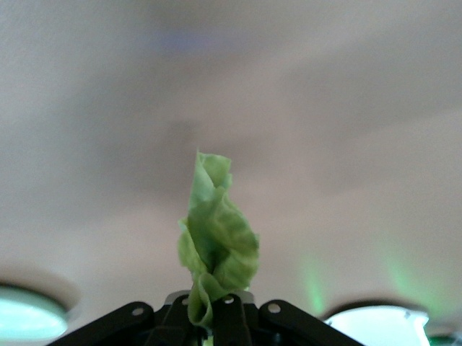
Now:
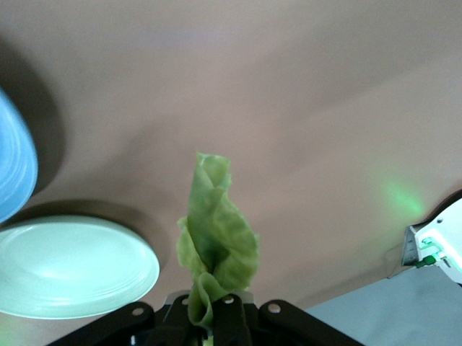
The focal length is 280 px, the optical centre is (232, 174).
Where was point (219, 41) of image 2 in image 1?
[57, 213]
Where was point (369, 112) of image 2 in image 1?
hidden
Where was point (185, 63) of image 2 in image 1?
[39, 222]
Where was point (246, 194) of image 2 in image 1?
[128, 285]
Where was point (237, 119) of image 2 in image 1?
[96, 249]
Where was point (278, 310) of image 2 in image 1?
on the gripper
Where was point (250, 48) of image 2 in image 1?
[83, 217]
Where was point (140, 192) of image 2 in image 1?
[41, 276]
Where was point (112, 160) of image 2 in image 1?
[12, 260]
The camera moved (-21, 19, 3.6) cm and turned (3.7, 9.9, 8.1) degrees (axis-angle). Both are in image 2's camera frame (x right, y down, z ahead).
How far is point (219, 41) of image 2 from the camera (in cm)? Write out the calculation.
In image 1: (57, 213)
Lens distortion: small
Without the rotation = (57, 213) rotated by (-3.7, -9.9, -8.1) degrees = (-12, 270)
Parallax in x = -12 - 219 = -231 px
Pixels from centre = -12 - 232 = -244 px
Depth = (focal length · move right - pixels from centre · move ahead) / parallax = (280 · (-21) - (-244) · 3.6) / (-231) = (-5880 - (-878.4)) / (-231) = -5001.6 / (-231) = 21.7 cm
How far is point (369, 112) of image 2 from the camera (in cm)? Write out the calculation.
In image 1: hidden, so can't triangulate
Estimated depth ≈ 29.1 cm
